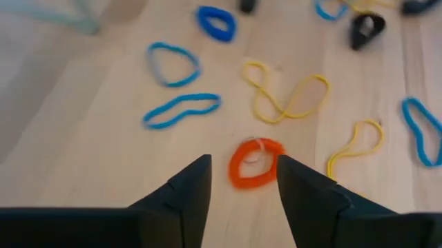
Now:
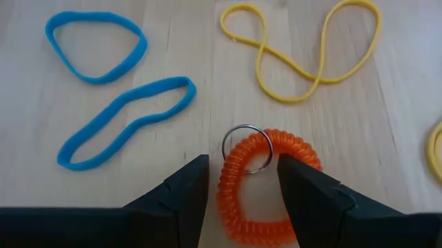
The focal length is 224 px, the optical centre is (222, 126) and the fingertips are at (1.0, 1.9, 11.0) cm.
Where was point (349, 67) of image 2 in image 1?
[303, 111]
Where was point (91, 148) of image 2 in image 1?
[160, 118]
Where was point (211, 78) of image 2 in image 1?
[230, 98]
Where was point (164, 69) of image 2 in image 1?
[206, 87]
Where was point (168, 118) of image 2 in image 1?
[203, 113]
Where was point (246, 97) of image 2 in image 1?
[245, 113]
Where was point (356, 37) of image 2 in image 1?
[313, 97]
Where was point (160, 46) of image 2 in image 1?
[207, 75]
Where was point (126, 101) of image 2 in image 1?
[182, 99]
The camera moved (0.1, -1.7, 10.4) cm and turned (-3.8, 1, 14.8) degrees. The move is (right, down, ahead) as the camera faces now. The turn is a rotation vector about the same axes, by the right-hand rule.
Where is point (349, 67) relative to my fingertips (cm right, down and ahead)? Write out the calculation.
Same point in image 1: (303, 111)
Lens distortion: small
Corrected for the turn = (303, 111) rotated by (3.8, -1, -14.8) degrees = (291, 76)
Parallax in x = 291 − 349 = -58 px
Pixels from centre = 291 − 222 = 69 px
Depth = (focal length × move right − pixels from centre × move ahead) ÷ parallax = (224 × 0.1 − 69 × 10.4) ÷ (-58) = (22.4 − 717.6) ÷ (-58) = -695.2 ÷ (-58) = 12.0 cm
Right of the camera = (x − centre x) × depth ÷ focal length = (349 − 222) × 12.0 ÷ 224 = 6.8 cm
Down from the camera = (y − centre y) × depth ÷ focal length = (67 − 126) × 12.0 ÷ 224 = -3.2 cm
From the fingertips = (right, down, depth) − fingertips = (6.8, -3.2, 12.0) − (1.0, 1.9, 11.0) = (5.8, -5.1, 1.0) cm
Is that point where the fingertips would close? no
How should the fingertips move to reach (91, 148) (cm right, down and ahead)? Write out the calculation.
Same point in image 1: (160, 118)
Lens distortion: small
Corrected for the turn = (160, 118) rotated by (3.8, -1, -14.8) degrees = (154, 120)
Parallax in x = 154 − 91 = 63 px
Pixels from centre = 154 − 222 = -68 px
Depth = (focal length × move right − pixels from centre × move ahead) ÷ parallax = (224 × 0.1 − (-68) × 10.4) ÷ 63 = (22.4 − (-707.2)) ÷ 63 = 729.6 ÷ 63 = 11.6 cm
Right of the camera = (x − centre x) × depth ÷ focal length = (91 − 222) × 11.6 ÷ 224 = -6.8 cm
Down from the camera = (y − centre y) × depth ÷ focal length = (148 − 126) × 11.6 ÷ 224 = 1.1 cm
From the fingertips = (right, down, depth) − fingertips = (-6.8, 1.1, 11.6) − (1.0, 1.9, 11.0) = (-7.8, -0.8, 0.6) cm
Is that point where the fingertips would close? no
